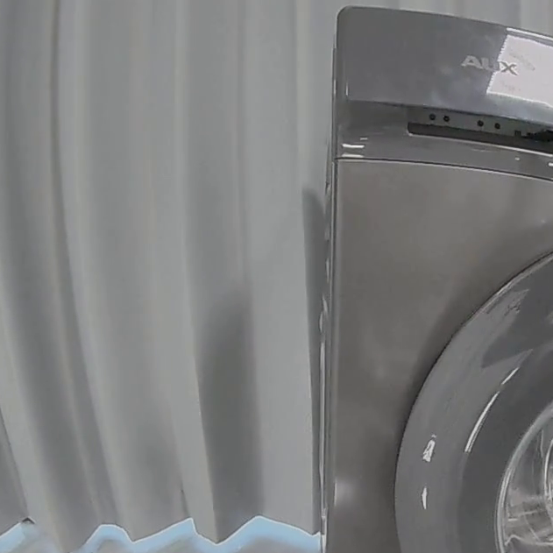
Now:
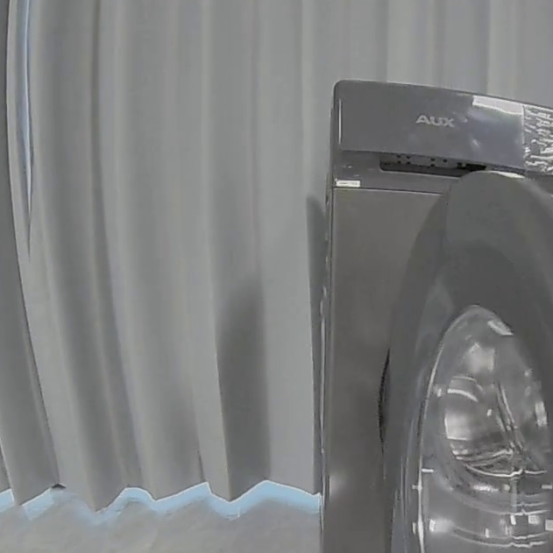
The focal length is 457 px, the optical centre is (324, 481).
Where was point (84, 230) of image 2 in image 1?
[43, 232]
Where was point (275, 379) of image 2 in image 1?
[267, 405]
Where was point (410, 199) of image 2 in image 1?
[448, 177]
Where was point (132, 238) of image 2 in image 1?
[96, 241]
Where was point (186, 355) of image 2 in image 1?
[163, 377]
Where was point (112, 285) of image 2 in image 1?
[76, 296]
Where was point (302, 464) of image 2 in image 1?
[300, 501]
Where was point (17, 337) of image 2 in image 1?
out of view
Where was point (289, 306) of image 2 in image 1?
[283, 319]
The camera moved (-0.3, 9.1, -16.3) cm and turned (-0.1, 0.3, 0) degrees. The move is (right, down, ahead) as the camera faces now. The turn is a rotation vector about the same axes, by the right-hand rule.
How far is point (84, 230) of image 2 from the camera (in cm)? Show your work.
Same point in image 1: (43, 232)
Lens distortion: too large to triangulate
Estimated depth: about 91.5 cm
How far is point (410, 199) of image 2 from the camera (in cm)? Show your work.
Same point in image 1: (448, 177)
Lens distortion: too large to triangulate
Estimated depth: about 46.1 cm
